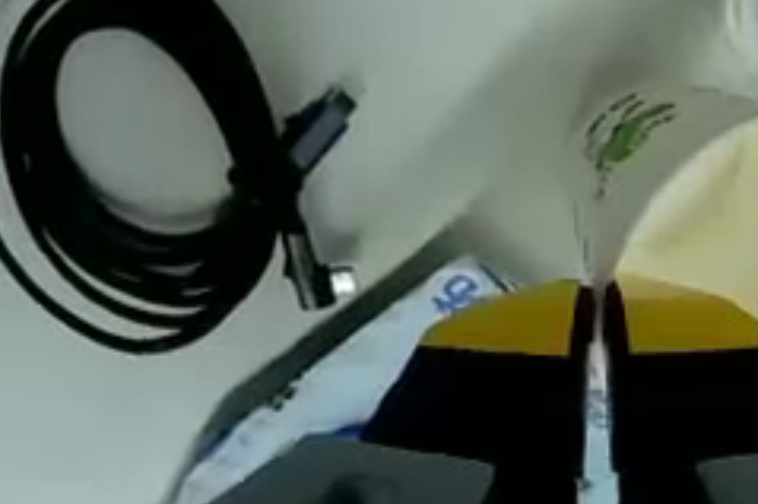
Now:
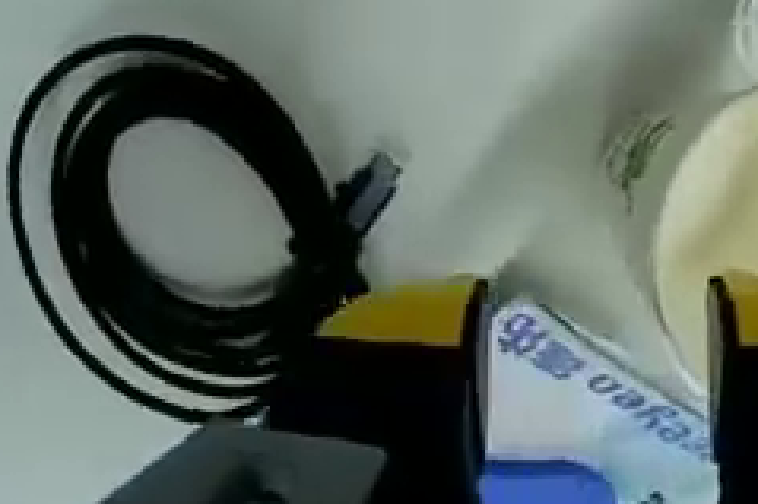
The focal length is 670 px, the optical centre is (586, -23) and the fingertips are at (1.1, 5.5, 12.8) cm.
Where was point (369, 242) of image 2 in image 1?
[312, 181]
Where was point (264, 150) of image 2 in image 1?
[211, 71]
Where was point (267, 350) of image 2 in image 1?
[200, 281]
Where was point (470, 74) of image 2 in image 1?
[442, 19]
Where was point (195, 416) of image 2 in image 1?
[121, 343]
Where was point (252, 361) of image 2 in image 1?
[181, 290]
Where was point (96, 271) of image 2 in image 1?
[38, 183]
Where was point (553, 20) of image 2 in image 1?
out of view
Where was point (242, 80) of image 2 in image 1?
out of view
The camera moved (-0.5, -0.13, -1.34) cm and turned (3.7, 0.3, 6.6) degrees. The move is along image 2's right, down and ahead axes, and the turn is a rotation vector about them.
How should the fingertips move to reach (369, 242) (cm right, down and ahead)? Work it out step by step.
Match in image 1: (312, 181)
Lens distortion: noticeable, but triangulation still works here
Without the rotation = (312, 181) rotated by (-3.7, -0.3, -6.6) degrees = (330, 261)
Shift in x = 330 − 369 = -39 px
Pixels from centre = 330 − 586 = -256 px
Depth = (focal length × move right − pixels from centre × move ahead) / shift = (670 × (-0.5) − (-256) × (-1.34)) / (-39) = (-335 − 343.04) / (-39) = -678.04 / (-39) = 17.4 cm
Right of the camera ≈ -6.2 cm
Down from the camera ≈ 7.6 cm
Offset = (right, down, depth) − fingertips = (-6.2, 7.6, 17.4) − (1.1, 5.5, 12.8) = (-7.3, 2.1, 4.6) cm
Between the fingers? no
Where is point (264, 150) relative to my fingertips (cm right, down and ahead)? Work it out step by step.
Match in image 1: (211, 71)
Lens distortion: too large to triangulate
Estimated depth ≈ 16.7 cm
Right of the camera ≈ -9.0 cm
Down from the camera ≈ 4.8 cm
Offset = (right, down, depth) − fingertips = (-9.0, 4.8, 16.7) − (1.1, 5.5, 12.8) = (-10.1, -0.7, 3.9) cm
Between the fingers? no
